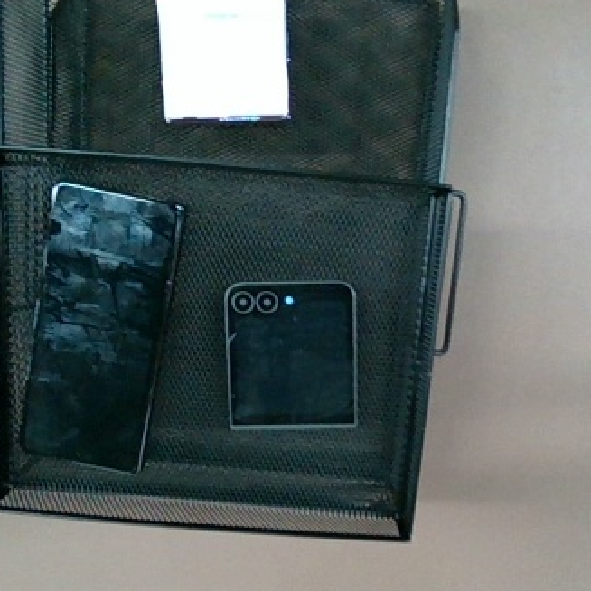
Operator: Test: the phone at (x=111, y=252) width greater than 0.03 meters? Return a boolean.
Robot: true
Operator: How long is the phone at (x=111, y=252) in reality? Tell me briefly.
Robot: 0.164 meters, roughly.
Operator: Camera distance of the phone at (x=111, y=252)? Tell me briefly.
Robot: 0.405 meters, roughly.
